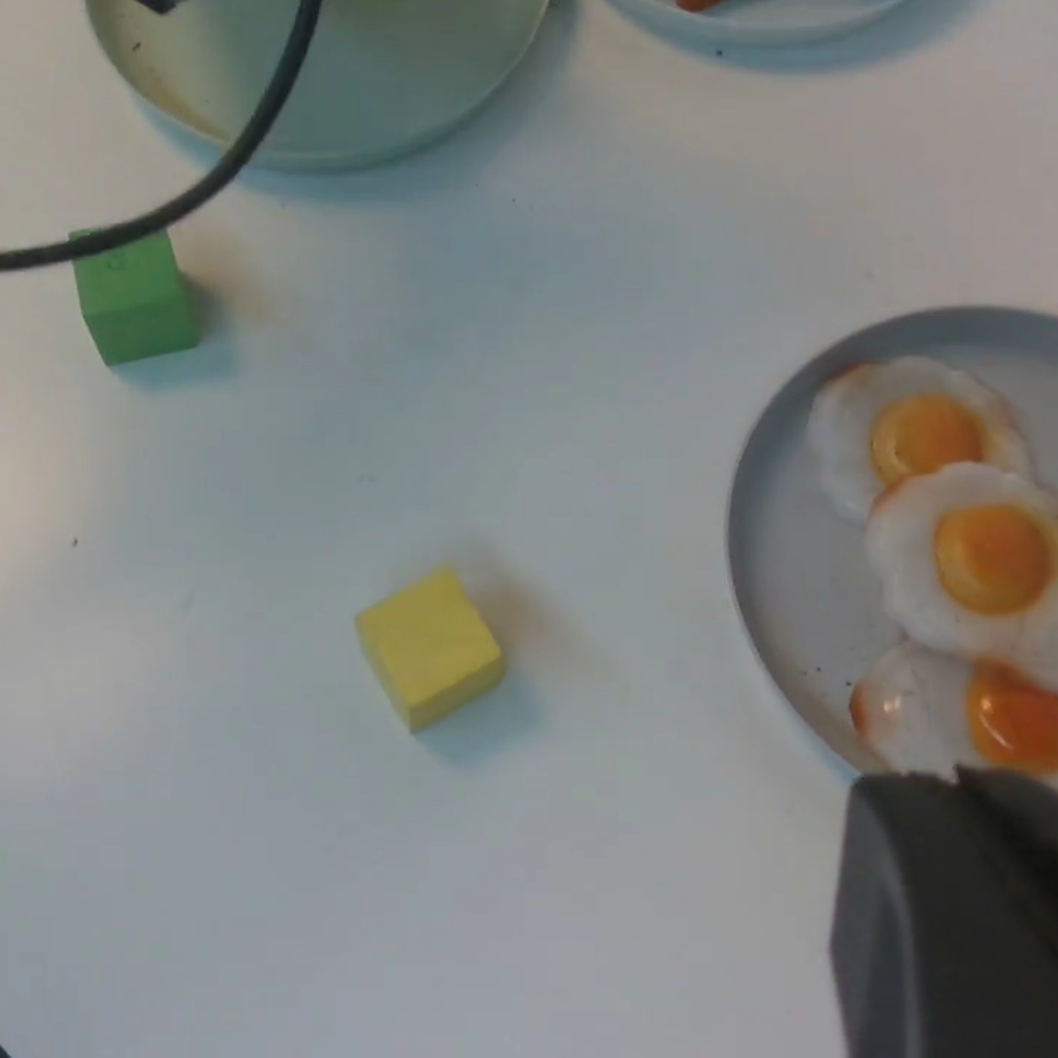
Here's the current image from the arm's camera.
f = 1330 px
Question: In a 1x2 grid whose cells are indexed by decreasing x, which cell contains the green cube at pixel (138, 313), column 1 or column 0?
Answer: column 1

Question: In a Ken Burns effect going from the yellow cube at pixel (432, 648) to the green cube at pixel (138, 313), does the view drift left or right?
Answer: left

